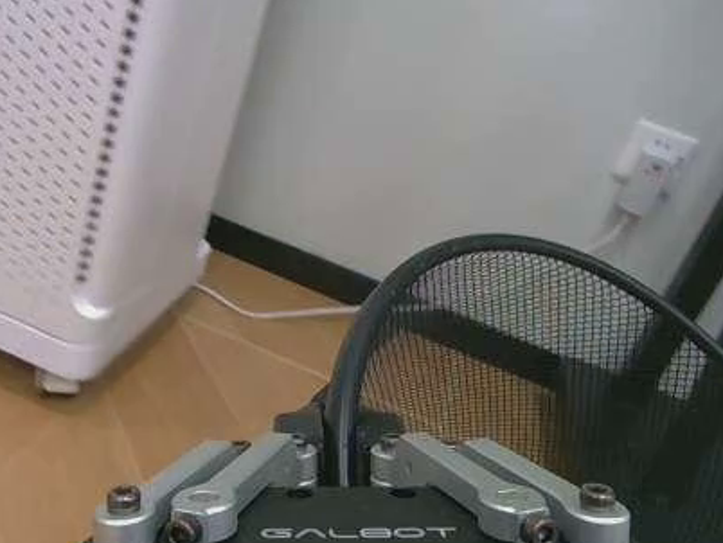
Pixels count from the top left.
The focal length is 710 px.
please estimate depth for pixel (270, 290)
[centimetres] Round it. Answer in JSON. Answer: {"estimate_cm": 115}
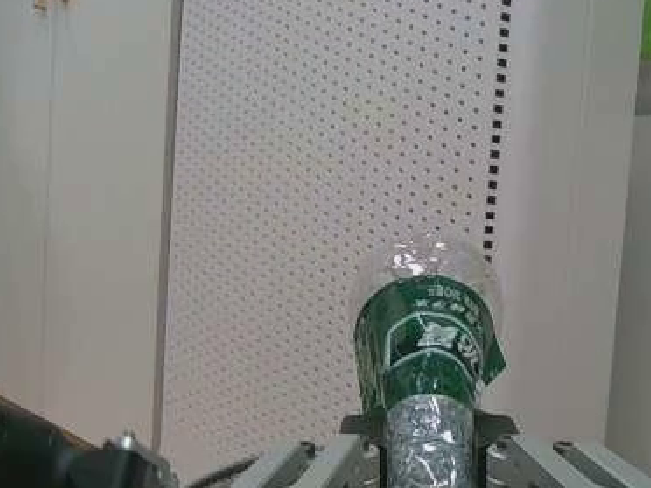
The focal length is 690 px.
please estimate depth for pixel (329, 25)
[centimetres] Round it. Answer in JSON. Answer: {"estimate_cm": 78}
